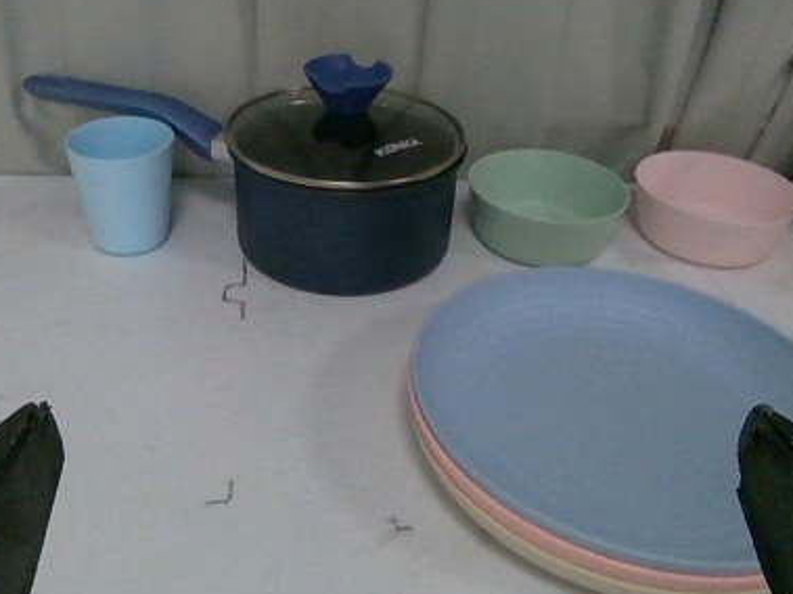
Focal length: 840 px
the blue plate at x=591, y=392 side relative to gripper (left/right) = Right
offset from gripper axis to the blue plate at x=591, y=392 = Right 15.4 centimeters; down 24.5 centimeters
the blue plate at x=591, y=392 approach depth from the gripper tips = 28.8 centimeters
